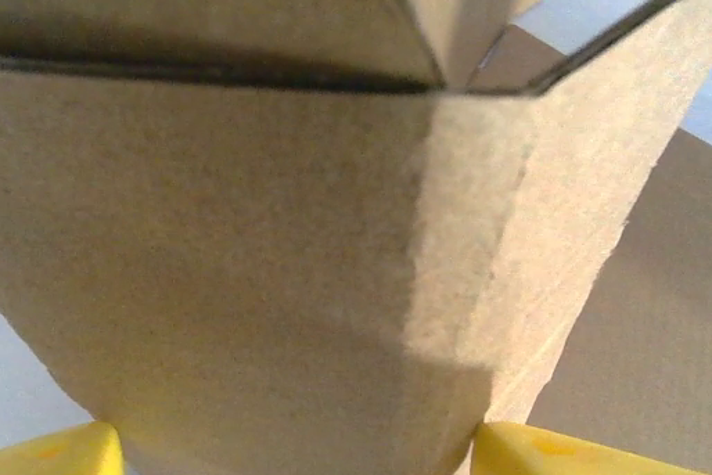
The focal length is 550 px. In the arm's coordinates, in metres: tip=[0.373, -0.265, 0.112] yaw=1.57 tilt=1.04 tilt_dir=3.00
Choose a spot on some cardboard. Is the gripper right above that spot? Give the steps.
Cardboard: pixel (292, 270)
Going straight down, the gripper lands at: (297, 448)
Gap right in the image ≈ -0.012 m
Gap up in the image ≈ 0.005 m
Image right, in the arm's axes = (cos(yaw), sin(yaw)) = (cos(1.57), sin(1.57)) = (0.001, 1.000)
Image up, in the arm's axes = (-sin(yaw), cos(yaw)) = (-1.000, 0.001)
Move = gap right × image right + gap up × image up = -0.012 × (0.001, 1.000) + 0.005 × (-1.000, 0.001) = (-0.005, -0.012) m
Target = tip + move = (0.373, -0.265) + (-0.005, -0.012) = (0.368, -0.277) m
Distance to move = √((-0.005)² + (-0.012)²) = 0.013 m
Lined up (within 0.02 m)? 0.013 < 0.02, so yes
